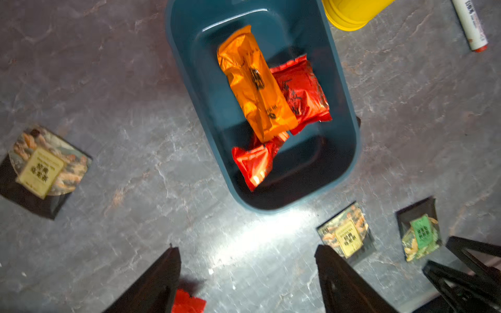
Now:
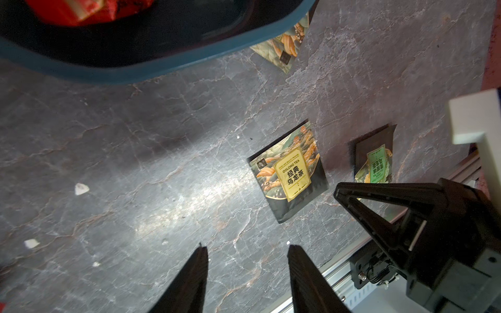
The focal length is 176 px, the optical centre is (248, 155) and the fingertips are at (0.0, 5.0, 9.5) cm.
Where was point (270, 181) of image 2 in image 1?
[331, 243]
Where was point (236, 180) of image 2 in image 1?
[309, 242]
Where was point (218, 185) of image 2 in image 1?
[298, 244]
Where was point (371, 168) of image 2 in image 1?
[416, 234]
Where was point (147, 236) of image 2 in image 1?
[259, 274]
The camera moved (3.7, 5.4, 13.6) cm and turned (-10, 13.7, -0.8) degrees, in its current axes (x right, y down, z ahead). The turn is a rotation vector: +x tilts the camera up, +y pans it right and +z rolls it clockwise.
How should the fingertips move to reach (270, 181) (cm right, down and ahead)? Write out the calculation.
In image 1: (331, 243)
Lens distortion: small, but non-square pixels can throw off triangulation
Depth by eye ≈ 19.0 cm
Right of the camera ≈ 2.3 cm
Down from the camera ≈ 2.6 cm
From the fingertips = (right, down, depth) - fingertips = (2.3, 2.6, 19.0) - (0.0, 5.0, 9.5) = (2.3, -2.4, 9.5) cm
Between the fingers? no
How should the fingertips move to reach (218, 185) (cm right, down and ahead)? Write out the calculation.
In image 1: (298, 244)
Lens distortion: small
With the camera's turn undone = (298, 244) rotated by (10, -13.7, 0.8) degrees = (252, 206)
Disparity in x = 252 - 218 = 34 px
Pixels from centre = 252 - 248 = 4 px
Depth = (focal length * move right - pixels from centre * move ahead) / disparity = (176 * 3.7 - 4 * 13.6) / 34 = (651.2 - 54.4) / 34 = 596.8 / 34 = 17.6 cm
Right of the camera ≈ -3.0 cm
Down from the camera ≈ 2.8 cm
From the fingertips = (right, down, depth) - fingertips = (-3.0, 2.8, 17.6) - (0.0, 5.0, 9.5) = (-3.0, -2.2, 8.1) cm
Between the fingers? no
